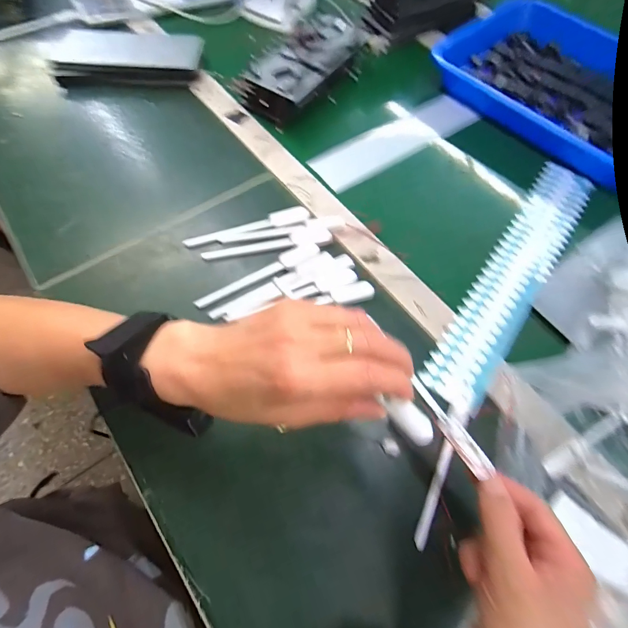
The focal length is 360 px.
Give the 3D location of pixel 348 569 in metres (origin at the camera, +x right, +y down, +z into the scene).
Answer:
(0.028, 0.204, 0.291)

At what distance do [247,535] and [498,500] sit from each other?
0.649 feet

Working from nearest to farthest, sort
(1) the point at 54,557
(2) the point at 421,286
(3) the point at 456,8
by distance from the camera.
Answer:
(1) the point at 54,557 → (2) the point at 421,286 → (3) the point at 456,8

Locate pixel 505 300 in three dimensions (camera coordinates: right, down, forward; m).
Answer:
(0.212, -0.015, 0.403)

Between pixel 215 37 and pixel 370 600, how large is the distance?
0.797 m

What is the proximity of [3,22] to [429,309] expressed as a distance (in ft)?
2.606

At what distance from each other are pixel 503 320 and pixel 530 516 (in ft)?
0.683

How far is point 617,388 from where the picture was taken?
349mm

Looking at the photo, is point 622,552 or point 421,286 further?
point 421,286

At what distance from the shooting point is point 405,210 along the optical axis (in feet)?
1.481

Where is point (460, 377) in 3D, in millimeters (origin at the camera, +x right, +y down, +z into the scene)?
(144, 63, 358)

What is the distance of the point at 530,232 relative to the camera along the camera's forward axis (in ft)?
1.468

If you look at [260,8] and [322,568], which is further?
[260,8]

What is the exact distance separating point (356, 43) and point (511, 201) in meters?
0.323

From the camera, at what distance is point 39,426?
1.005 meters

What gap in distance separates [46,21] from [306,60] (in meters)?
0.444

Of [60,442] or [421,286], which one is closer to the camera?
[421,286]

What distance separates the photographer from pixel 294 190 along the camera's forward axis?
0.462 metres

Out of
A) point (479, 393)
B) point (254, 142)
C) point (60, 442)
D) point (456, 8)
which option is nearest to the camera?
point (479, 393)

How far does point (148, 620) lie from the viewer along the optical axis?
30.3cm

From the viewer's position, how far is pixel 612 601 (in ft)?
0.862

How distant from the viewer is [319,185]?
1.517 ft

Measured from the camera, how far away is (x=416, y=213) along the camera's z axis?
452 mm
